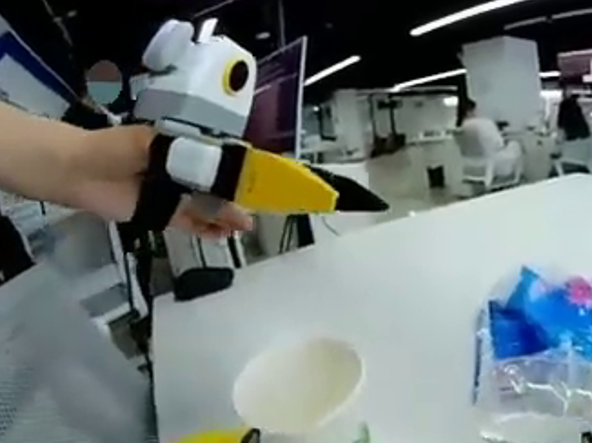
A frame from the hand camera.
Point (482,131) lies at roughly 114.1 inches from the camera.
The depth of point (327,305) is 17.1 inches.
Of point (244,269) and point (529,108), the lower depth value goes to point (244,269).
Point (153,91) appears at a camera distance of 9.3 inches.
